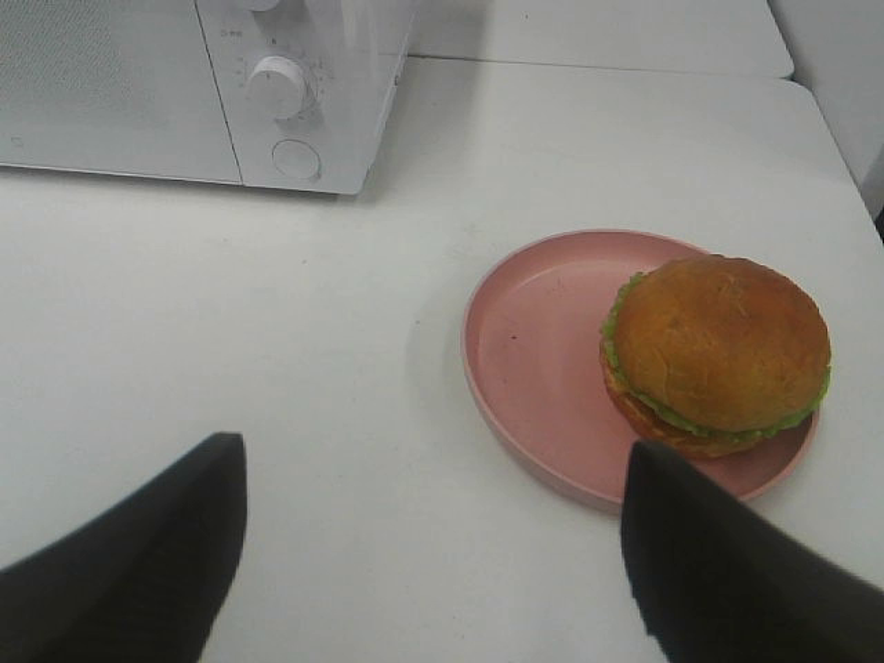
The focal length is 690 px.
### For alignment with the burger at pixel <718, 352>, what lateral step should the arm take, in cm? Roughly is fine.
14 cm right

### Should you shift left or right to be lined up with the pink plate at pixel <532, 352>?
Right

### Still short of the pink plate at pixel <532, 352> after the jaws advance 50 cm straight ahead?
No

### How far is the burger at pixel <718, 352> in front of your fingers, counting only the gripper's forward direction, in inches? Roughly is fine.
Approximately 8 in

